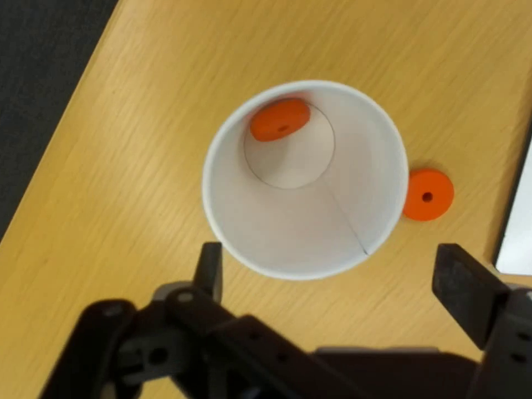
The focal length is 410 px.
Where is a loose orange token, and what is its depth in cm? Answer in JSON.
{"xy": [436, 190], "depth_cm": 27.1}
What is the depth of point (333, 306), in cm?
31.5
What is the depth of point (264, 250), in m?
0.198
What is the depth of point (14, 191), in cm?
136.4
